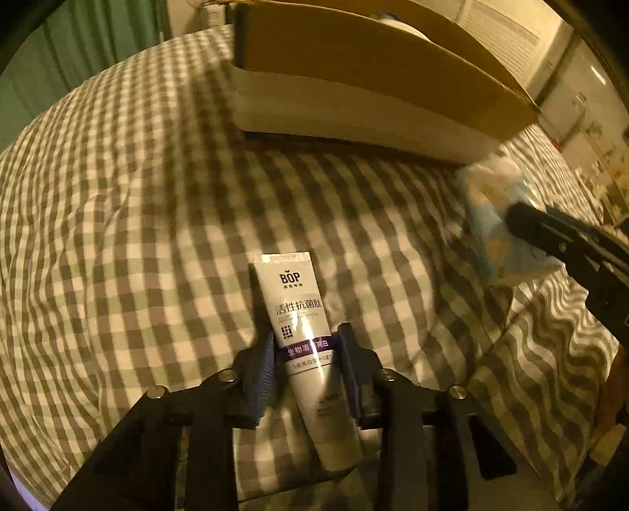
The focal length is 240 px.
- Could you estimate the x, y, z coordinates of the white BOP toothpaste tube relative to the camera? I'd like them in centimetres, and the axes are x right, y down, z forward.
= -0.8, 0.5, 11.2
